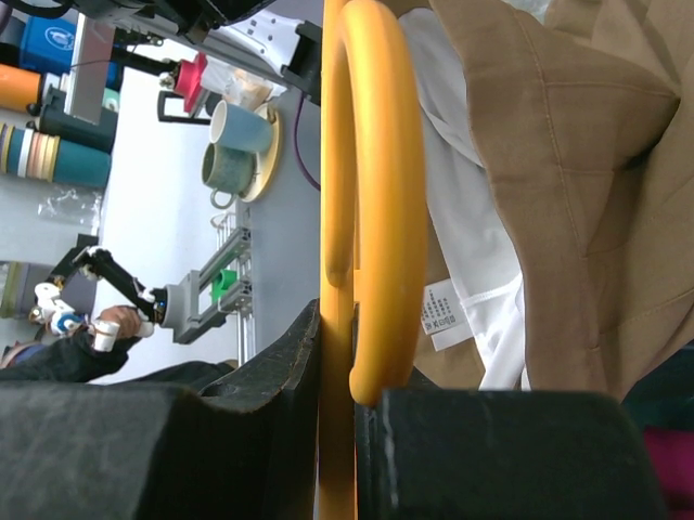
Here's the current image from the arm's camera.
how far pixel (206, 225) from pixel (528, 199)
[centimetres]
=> 245.9 centimetres
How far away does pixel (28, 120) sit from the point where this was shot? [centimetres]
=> 212.2 centimetres
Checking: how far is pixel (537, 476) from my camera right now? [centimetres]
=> 3.0 centimetres
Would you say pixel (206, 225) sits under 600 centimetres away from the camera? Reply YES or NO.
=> YES
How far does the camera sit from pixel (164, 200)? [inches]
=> 92.0 inches
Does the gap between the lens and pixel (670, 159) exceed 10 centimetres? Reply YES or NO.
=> YES
